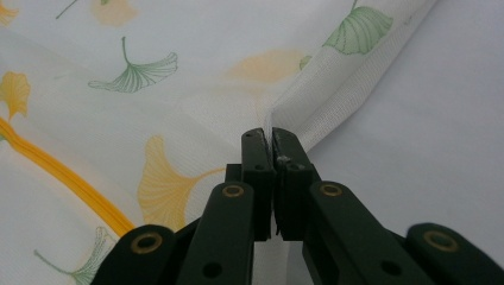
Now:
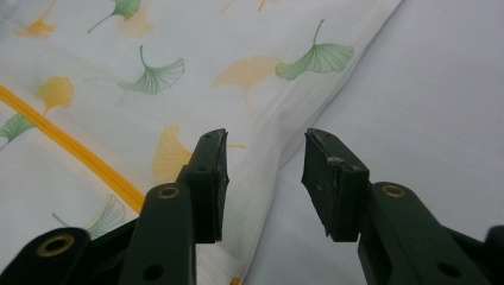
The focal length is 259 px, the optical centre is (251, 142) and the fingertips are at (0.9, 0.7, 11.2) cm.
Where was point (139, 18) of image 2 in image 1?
[119, 1]
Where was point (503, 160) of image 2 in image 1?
out of view
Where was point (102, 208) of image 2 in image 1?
[92, 244]
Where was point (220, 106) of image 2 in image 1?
[216, 109]
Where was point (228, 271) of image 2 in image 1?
out of view
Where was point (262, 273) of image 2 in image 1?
out of view
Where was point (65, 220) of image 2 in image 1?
[50, 259]
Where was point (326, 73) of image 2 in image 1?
[350, 54]
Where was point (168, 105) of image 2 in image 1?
[153, 108]
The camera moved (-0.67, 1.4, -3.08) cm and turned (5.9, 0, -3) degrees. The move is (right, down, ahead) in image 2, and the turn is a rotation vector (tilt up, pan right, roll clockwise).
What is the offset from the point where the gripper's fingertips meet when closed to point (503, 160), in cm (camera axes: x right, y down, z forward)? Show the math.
In image 1: out of view, so can't triangulate
Depth by eye ≈ 13.1 cm
Right of the camera = (x - centre x) × depth / focal length = (503 - 251) × 13.1 / 259 = 12.7 cm
Down from the camera = (y - centre y) × depth / focal length = (160 - 142) × 13.1 / 259 = 0.9 cm
Offset = (right, down, depth) - fingertips = (12.7, 0.9, 13.1) - (0.9, 0.7, 11.2) = (11.8, 0.2, 1.9) cm
Is that point where the fingertips would close? no
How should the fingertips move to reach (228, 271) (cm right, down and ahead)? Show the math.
In image 1: out of view, so can't triangulate
Depth by eye ≈ 14.2 cm
Right of the camera = (x - centre x) × depth / focal length = (228 - 251) × 14.2 / 259 = -1.3 cm
Down from the camera = (y - centre y) × depth / focal length = (271 - 142) × 14.2 / 259 = 7.1 cm
Offset = (right, down, depth) - fingertips = (-1.3, 7.1, 14.2) - (0.9, 0.7, 11.2) = (-2.2, 6.4, 3.0) cm
Is that point where the fingertips would close? no
